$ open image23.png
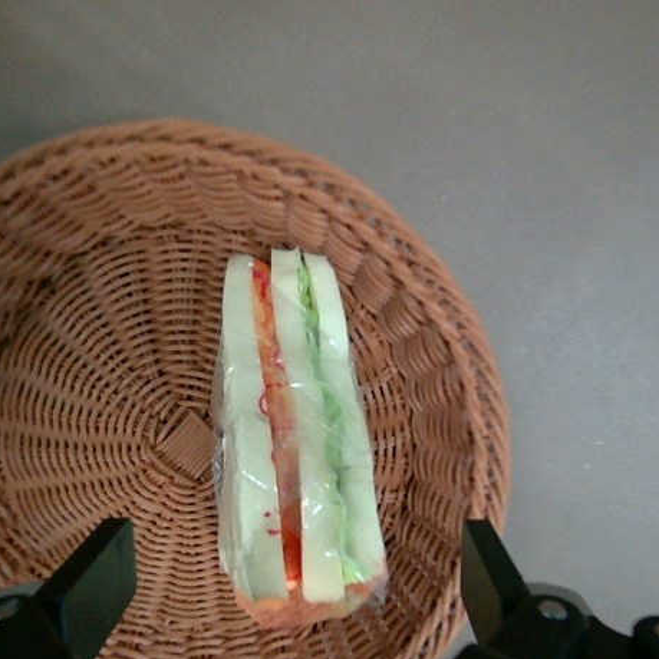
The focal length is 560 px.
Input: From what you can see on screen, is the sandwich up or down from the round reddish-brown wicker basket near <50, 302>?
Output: down
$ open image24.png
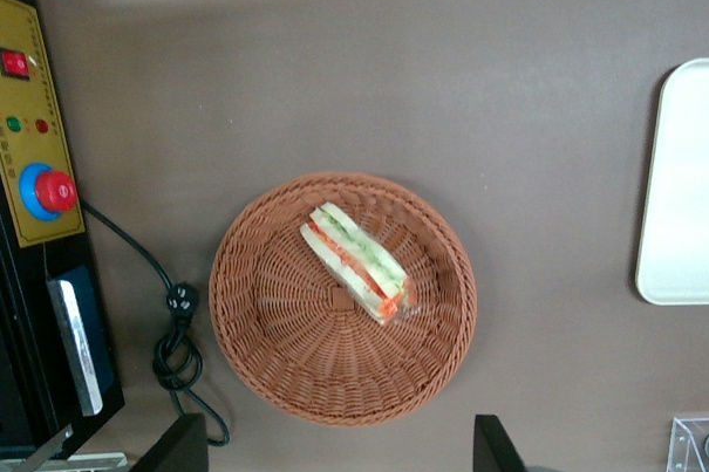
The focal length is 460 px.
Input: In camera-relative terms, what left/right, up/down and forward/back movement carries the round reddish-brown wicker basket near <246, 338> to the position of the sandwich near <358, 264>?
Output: right 0.136 m, up 0.086 m, back 0.089 m
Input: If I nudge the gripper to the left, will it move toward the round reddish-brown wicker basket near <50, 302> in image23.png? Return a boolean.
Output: true
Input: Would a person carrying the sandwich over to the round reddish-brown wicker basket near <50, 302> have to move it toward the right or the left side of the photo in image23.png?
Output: left
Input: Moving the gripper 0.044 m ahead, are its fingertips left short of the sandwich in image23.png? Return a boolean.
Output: false
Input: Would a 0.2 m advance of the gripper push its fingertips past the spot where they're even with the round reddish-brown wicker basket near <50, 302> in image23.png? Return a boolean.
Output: true
